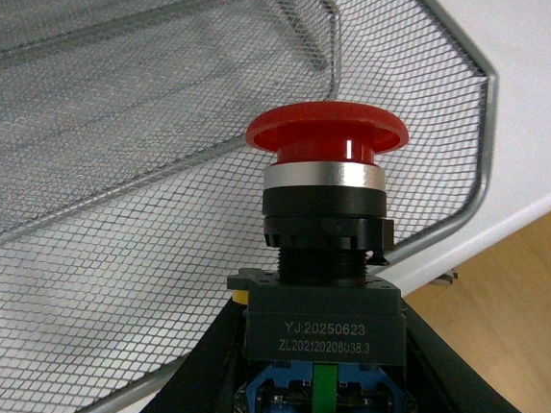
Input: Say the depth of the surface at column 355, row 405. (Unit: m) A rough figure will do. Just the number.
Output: 0.07
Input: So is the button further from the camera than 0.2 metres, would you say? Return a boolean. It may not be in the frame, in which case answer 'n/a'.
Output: False
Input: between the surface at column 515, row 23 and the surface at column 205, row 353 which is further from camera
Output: surface at column 515, row 23
